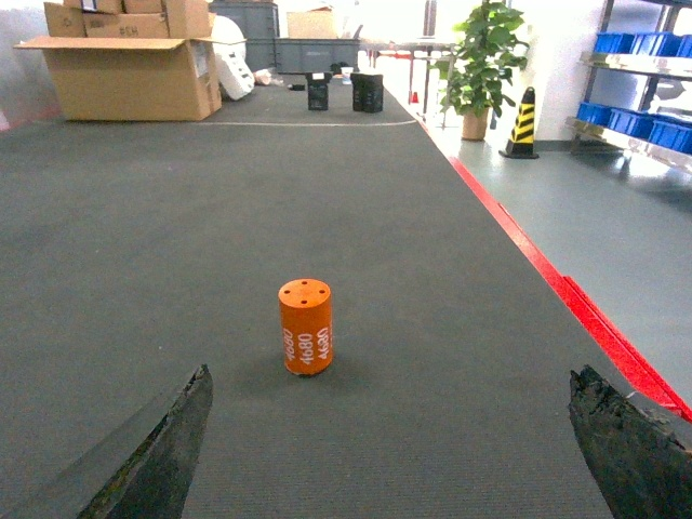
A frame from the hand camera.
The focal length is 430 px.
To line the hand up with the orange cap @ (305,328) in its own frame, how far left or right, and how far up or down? Shift 5.2 centimeters to the left and 15.7 centimeters down.
